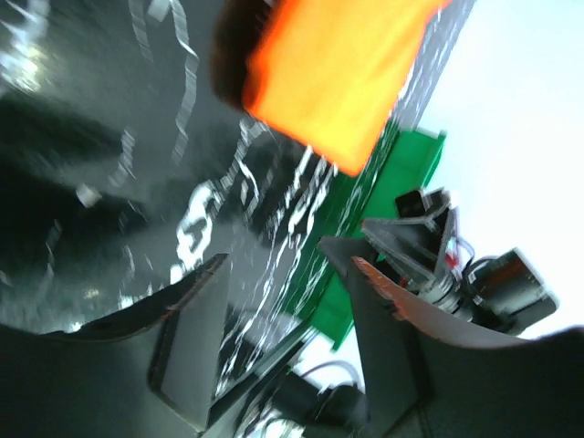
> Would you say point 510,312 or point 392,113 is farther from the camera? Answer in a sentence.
It's point 392,113.
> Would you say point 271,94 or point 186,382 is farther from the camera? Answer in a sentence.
It's point 271,94.
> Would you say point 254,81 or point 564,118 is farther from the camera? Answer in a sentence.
It's point 564,118.
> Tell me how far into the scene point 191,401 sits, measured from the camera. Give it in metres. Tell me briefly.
About 0.097 metres from the camera.
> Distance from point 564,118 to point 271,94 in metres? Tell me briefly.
0.709 metres
